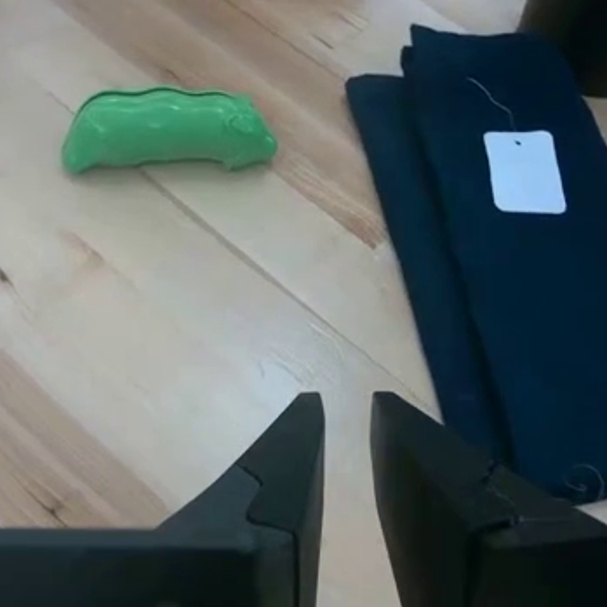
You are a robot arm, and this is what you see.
Question: Which would need a smaller patch of clear table to be put down, the lumpy green toy pea pod or the dark blue cloth @ (588, 388)?
Answer: The lumpy green toy pea pod.

Question: Suppose a gap were cut just big enough for the dark blue cloth @ (588, 388) to drop through. Could the lumpy green toy pea pod be dropped through it?
Answer: Yes.

Question: Would a person facing the camera need to reach to their right to get the dark blue cloth @ (588, 388)?
Answer: No.

